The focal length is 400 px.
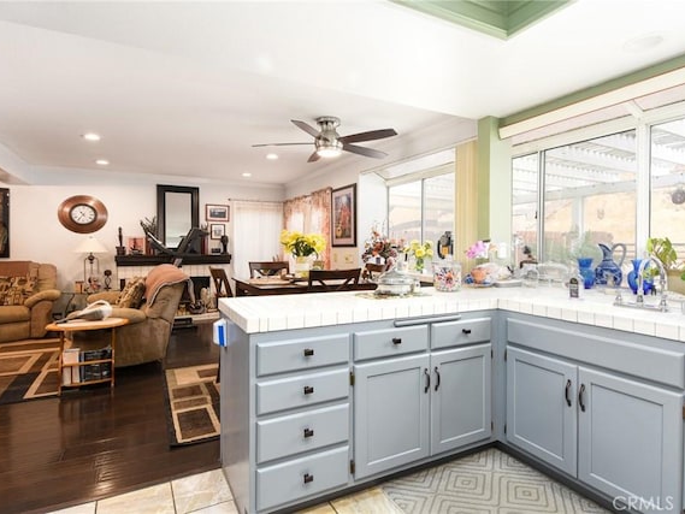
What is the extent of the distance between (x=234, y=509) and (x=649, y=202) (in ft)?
9.73

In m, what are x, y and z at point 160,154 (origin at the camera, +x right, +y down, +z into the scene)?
(-2.46, -1.39, 5.44)

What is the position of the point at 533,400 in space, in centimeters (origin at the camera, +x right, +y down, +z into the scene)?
(104, 77, 210)

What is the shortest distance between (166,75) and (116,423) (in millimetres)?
2500

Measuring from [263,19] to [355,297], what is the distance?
147 centimetres

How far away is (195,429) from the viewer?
107 inches

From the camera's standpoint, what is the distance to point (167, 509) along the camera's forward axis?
6.18ft

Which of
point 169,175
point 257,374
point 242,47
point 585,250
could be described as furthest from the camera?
point 169,175

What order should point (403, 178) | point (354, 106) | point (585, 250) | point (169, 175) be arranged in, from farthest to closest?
1. point (169, 175)
2. point (403, 178)
3. point (354, 106)
4. point (585, 250)

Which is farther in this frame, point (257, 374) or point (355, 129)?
point (355, 129)

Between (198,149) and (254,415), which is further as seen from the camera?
(198,149)

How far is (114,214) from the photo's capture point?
267 inches

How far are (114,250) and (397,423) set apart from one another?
21.0ft

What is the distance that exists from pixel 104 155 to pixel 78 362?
3264 millimetres

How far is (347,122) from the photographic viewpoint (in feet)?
13.0

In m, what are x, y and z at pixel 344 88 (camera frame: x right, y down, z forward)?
(0.02, -1.10, 2.58)

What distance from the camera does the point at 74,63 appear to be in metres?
2.71

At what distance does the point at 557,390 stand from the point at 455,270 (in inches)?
39.1

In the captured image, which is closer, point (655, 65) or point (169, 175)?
point (655, 65)

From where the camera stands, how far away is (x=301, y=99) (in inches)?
131

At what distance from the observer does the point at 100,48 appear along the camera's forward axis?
98.5 inches

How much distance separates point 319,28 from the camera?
73.0 inches

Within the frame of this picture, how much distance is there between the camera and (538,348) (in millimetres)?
2062
